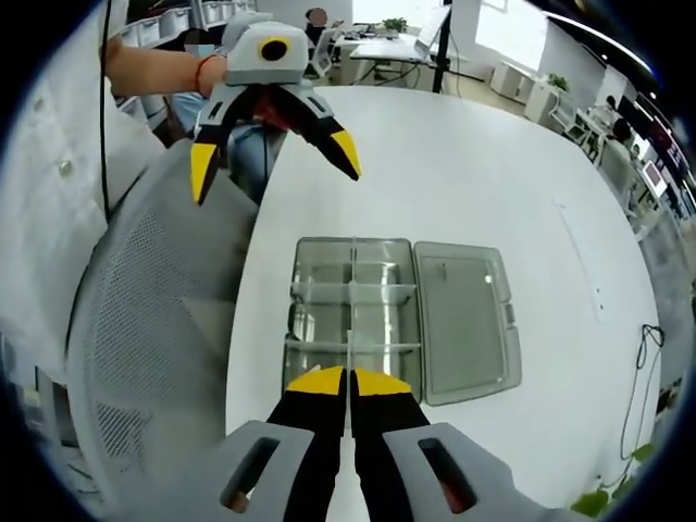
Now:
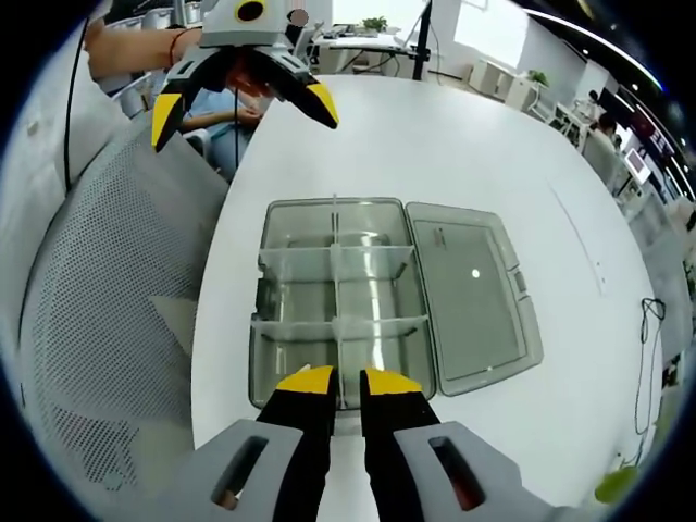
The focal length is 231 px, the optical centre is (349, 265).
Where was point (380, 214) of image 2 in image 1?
[392, 250]
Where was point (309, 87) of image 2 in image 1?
[333, 136]
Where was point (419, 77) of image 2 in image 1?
[439, 88]
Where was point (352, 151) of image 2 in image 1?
[372, 178]
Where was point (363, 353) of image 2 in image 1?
[371, 366]
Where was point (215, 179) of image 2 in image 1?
[243, 199]
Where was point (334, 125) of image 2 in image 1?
[356, 177]
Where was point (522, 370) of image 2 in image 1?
[501, 390]
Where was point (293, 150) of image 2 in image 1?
[316, 174]
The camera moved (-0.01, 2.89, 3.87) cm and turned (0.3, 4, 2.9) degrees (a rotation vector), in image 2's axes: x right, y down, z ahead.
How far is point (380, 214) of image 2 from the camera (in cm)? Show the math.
Same point in image 1: (392, 250)
Lens distortion: small
Corrected for the turn = (392, 250) rotated by (-0.3, -4, -2.9) degrees = (375, 250)
Shift in y = 250 - 214 = 36 px
Pixels from centre = 250 - 265 = -15 px
Depth = (focal length · move down - pixels from centre · move ahead) / shift = (231 · 2.89 - (-15) · 3.87) / 36 = (667.59 - (-58.05)) / 36 = 725.64 / 36 = 20.2 cm
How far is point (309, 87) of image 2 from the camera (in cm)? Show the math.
Same point in image 1: (333, 136)
Lens distortion: too large to triangulate
Estimated depth ≈ 14.3 cm
